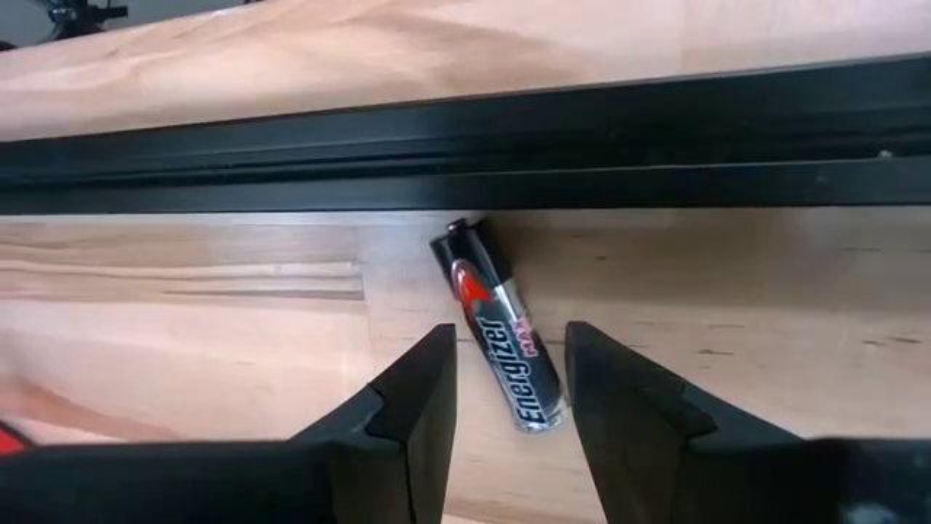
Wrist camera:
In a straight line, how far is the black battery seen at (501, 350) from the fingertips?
1.7 centimetres

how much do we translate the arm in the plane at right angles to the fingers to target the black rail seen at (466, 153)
left by 1.2 centimetres, then up by 4.5 centimetres

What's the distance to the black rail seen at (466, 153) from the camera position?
8.4 centimetres

